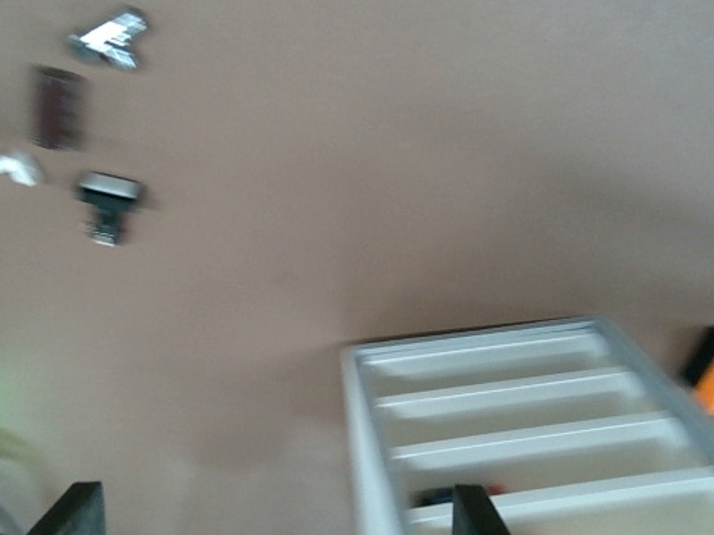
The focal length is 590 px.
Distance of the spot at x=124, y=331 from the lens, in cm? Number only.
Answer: 59.8
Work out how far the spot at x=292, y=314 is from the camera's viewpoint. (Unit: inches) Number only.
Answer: 24.2
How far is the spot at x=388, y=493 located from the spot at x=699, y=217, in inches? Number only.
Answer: 16.8
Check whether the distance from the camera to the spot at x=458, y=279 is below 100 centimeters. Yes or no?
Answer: Yes.
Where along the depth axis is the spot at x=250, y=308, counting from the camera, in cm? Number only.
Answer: 60.5
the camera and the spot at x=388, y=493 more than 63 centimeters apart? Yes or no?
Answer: No.
